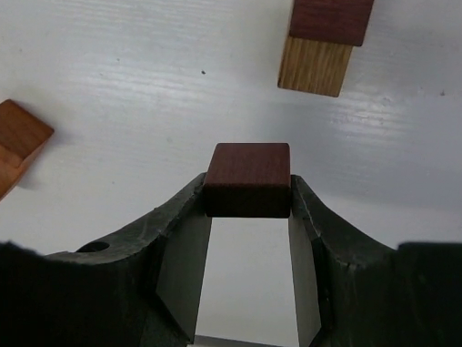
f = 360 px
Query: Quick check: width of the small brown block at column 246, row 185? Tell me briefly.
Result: About 0.030 metres.
